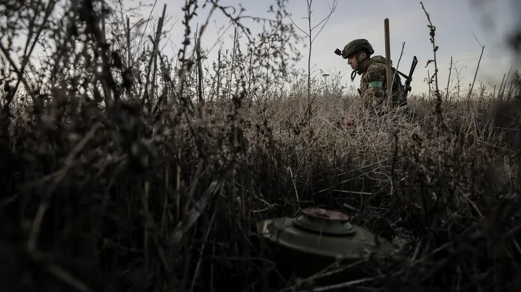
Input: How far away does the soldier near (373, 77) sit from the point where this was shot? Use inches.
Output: Roughly 166.2 inches.
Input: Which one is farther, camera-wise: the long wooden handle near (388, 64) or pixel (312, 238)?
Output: The long wooden handle near (388, 64).
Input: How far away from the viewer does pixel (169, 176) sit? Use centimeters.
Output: Roughly 189.7 centimeters.
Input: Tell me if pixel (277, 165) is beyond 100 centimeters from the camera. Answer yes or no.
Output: Yes.
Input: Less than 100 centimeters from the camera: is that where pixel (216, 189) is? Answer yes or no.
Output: No.
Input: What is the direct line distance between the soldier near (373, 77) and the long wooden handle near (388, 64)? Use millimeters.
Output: Roughly 352 millimeters.
